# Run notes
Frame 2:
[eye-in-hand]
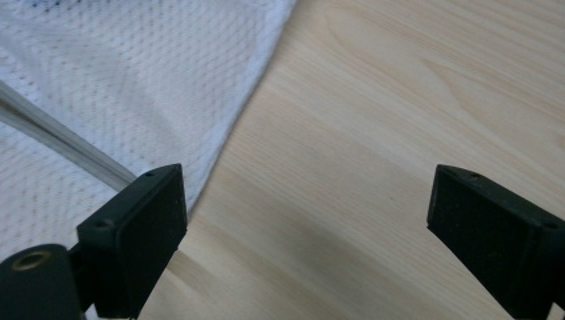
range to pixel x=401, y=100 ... 17.1 centimetres
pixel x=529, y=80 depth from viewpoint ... 17.4 centimetres
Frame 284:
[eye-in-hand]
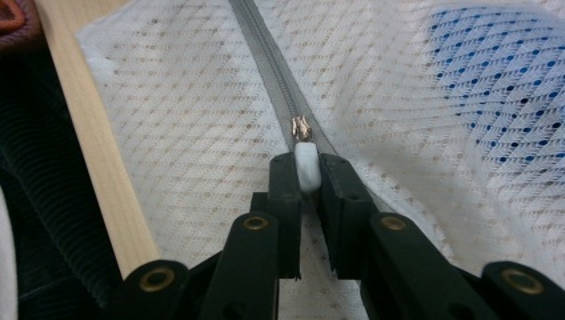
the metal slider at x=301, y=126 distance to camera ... 12.2 centimetres
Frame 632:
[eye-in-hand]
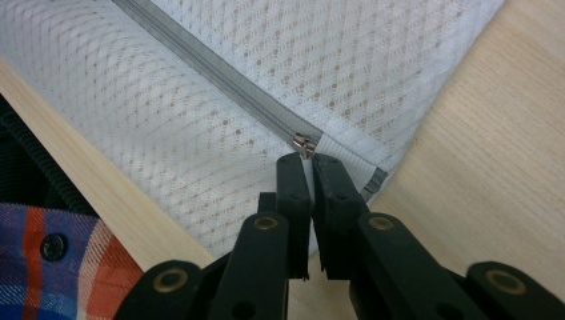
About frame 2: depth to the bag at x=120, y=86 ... 17.3 centimetres
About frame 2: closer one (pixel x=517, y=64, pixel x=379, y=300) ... pixel x=379, y=300
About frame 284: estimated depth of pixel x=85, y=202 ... 13.0 centimetres
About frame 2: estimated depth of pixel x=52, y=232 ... 15.1 centimetres
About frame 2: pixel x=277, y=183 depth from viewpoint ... 15.9 centimetres
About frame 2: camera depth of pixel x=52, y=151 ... 16.3 centimetres
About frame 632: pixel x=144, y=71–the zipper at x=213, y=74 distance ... 3.4 centimetres
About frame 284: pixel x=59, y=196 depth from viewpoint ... 12.7 centimetres
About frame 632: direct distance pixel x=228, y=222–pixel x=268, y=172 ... 2.8 centimetres
